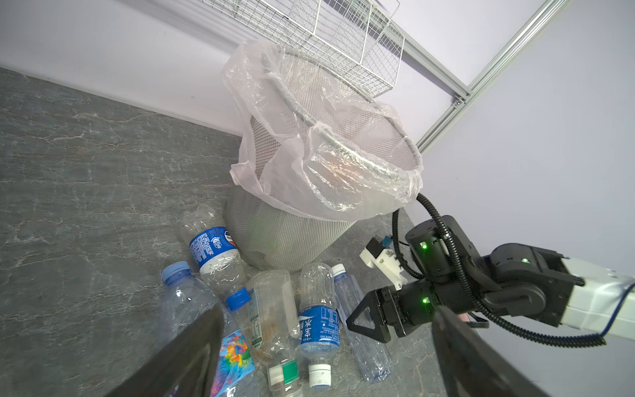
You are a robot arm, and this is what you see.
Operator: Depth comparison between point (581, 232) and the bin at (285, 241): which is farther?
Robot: Point (581, 232)
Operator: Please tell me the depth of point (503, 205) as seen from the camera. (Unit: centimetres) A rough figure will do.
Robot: 67 centimetres
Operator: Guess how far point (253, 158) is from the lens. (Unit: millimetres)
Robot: 263 millimetres
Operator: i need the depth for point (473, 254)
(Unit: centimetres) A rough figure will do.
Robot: 28 centimetres
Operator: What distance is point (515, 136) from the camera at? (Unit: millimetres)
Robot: 673 millimetres
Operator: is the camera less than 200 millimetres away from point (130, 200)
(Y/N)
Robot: N
